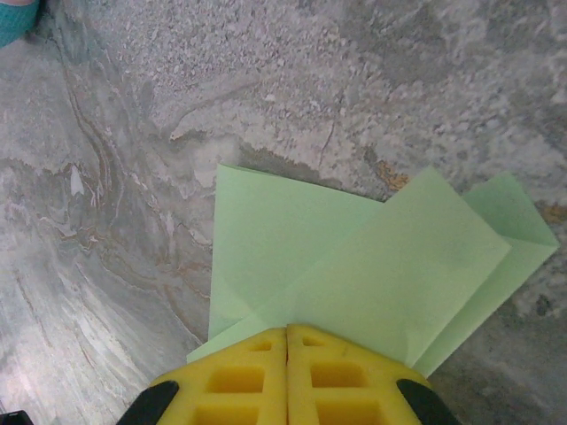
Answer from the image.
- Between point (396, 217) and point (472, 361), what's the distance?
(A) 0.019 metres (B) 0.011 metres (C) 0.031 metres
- C
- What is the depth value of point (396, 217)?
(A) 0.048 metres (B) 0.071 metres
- B
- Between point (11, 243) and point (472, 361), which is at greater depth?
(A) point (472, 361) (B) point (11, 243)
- B
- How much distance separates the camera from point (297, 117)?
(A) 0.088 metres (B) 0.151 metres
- A
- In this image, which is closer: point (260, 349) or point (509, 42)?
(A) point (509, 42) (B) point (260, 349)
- A
